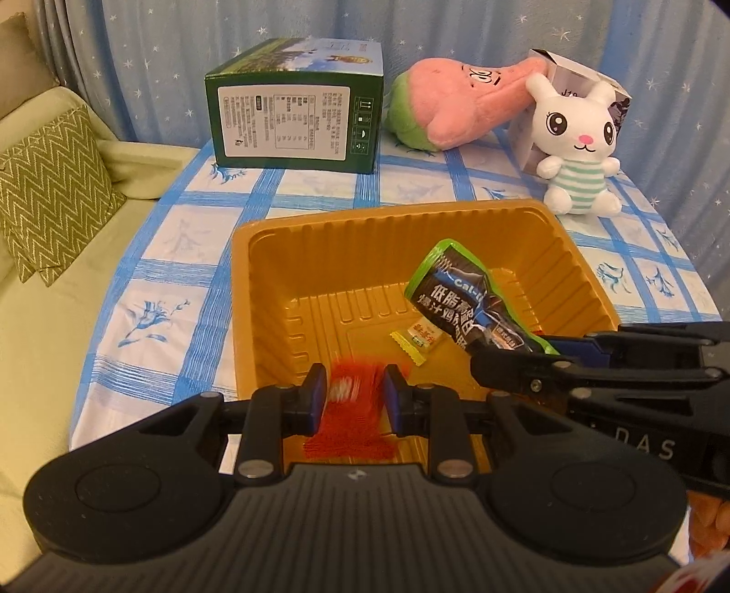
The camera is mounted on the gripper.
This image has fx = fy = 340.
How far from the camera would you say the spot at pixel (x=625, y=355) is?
0.129 metres

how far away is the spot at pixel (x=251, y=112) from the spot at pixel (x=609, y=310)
0.404 metres

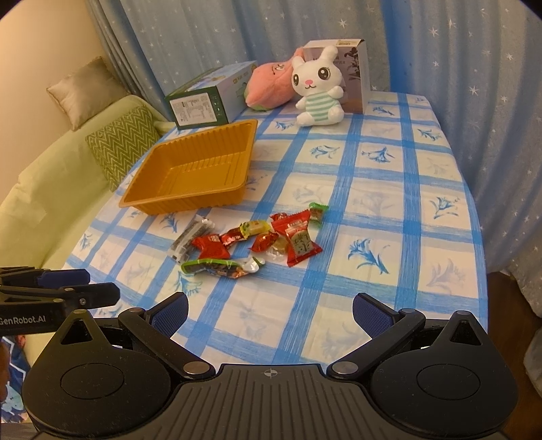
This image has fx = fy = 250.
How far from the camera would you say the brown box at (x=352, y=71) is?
0.475 metres

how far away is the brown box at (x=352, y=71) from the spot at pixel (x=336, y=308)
0.513 metres

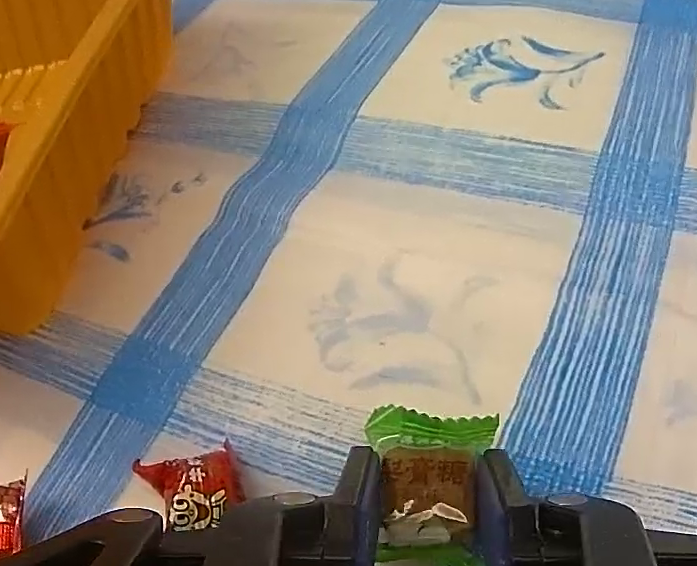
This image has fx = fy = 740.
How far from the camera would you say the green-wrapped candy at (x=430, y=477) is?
0.132 metres

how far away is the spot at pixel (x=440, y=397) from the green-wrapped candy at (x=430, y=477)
0.058 metres

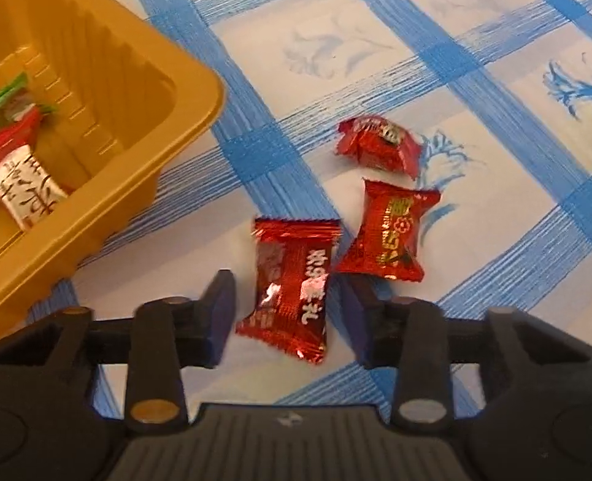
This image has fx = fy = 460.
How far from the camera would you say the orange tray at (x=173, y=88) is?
0.143 metres

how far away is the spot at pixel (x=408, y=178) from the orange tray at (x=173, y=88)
0.107 metres

